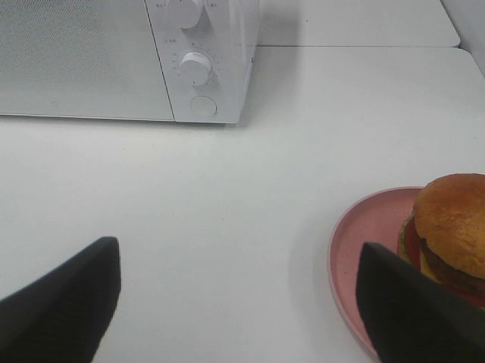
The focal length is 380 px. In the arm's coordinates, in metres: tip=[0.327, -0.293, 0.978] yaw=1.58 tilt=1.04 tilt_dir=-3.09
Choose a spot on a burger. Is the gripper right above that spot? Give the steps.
Burger: pixel (438, 215)
Where the gripper would land: below the image
Offset right in the image ≈ 0.124 m
Offset up in the image ≈ 0.095 m
Image right, in the arm's axes = (cos(yaw), sin(yaw)) = (cos(1.58), sin(1.58)) = (-0.009, 1.000)
Image up, in the arm's axes = (-sin(yaw), cos(yaw)) = (-1.000, -0.009)
Move = offset right · image right + offset up · image up = 0.124 · (-0.009, 1.000) + 0.095 · (-1.000, -0.009) = (-0.096, 0.123) m
Goal = tip + move = (0.327, -0.293) + (-0.096, 0.123) = (0.231, -0.170) m
Distance to move = √((-0.096)² + 0.123²) = 0.156 m
Lined up (within 0.02 m)? 0.156 ≥ 0.02, so no
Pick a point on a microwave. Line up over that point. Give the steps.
Microwave: pixel (111, 60)
Where the gripper would land: below the image
Offset right in the image ≈ -0.173 m
Offset up in the image ≈ 0.361 m
Image right, in the arm's axes = (cos(yaw), sin(yaw)) = (cos(1.58), sin(1.58)) = (-0.009, 1.000)
Image up, in the arm's axes = (-sin(yaw), cos(yaw)) = (-1.000, -0.009)
Move = offset right · image right + offset up · image up = -0.173 · (-0.009, 1.000) + 0.361 · (-1.000, -0.009) = (-0.359, -0.176) m
Goal = tip + move = (0.327, -0.293) + (-0.359, -0.176) = (-0.032, -0.469) m
Distance to move = √((-0.359)² + (-0.176)²) = 0.400 m
Lined up before moving (within 0.02 m)? 0.400 ≥ 0.02, so no
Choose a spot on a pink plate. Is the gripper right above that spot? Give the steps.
Pink plate: pixel (374, 219)
Where the gripper would land: below the image
Offset right in the image ≈ 0.124 m
Offset up in the image ≈ 0.164 m
Image right, in the arm's axes = (cos(yaw), sin(yaw)) = (cos(1.58), sin(1.58)) = (-0.009, 1.000)
Image up, in the arm's axes = (-sin(yaw), cos(yaw)) = (-1.000, -0.009)
Move = offset right · image right + offset up · image up = 0.124 · (-0.009, 1.000) + 0.164 · (-1.000, -0.009) = (-0.165, 0.123) m
Goal = tip + move = (0.327, -0.293) + (-0.165, 0.123) = (0.162, -0.170) m
Distance to move = √((-0.165)² + 0.123²) = 0.206 m
Lined up (within 0.02 m)? 0.206 ≥ 0.02, so no
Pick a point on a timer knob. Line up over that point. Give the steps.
Timer knob: pixel (184, 11)
Where the gripper would land: below the image
Offset right in the image ≈ -0.068 m
Offset up in the image ≈ 0.339 m
Image right, in the arm's axes = (cos(yaw), sin(yaw)) = (cos(1.58), sin(1.58)) = (-0.009, 1.000)
Image up, in the arm's axes = (-sin(yaw), cos(yaw)) = (-1.000, -0.009)
Move = offset right · image right + offset up · image up = -0.068 · (-0.009, 1.000) + 0.339 · (-1.000, -0.009) = (-0.338, -0.071) m
Goal = tip + move = (0.327, -0.293) + (-0.338, -0.071) = (-0.011, -0.364) m
Distance to move = √((-0.338)² + (-0.071)²) = 0.345 m
Lined up before moving (within 0.02 m)? 0.345 ≥ 0.02, so no
